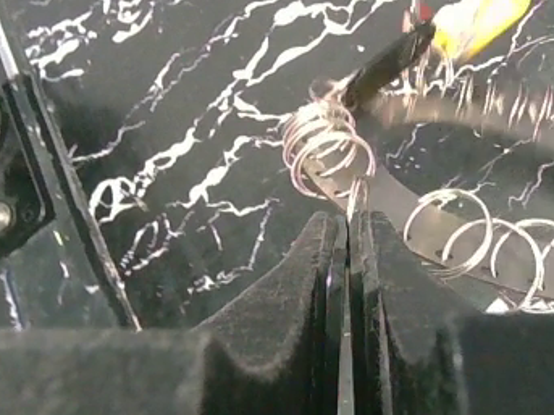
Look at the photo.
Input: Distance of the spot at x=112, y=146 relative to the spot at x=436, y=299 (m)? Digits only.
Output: 0.380
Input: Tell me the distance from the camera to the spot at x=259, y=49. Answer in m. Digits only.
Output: 0.398
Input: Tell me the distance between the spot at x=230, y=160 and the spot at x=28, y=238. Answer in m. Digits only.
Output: 0.165
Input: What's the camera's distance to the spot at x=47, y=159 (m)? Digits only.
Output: 0.468
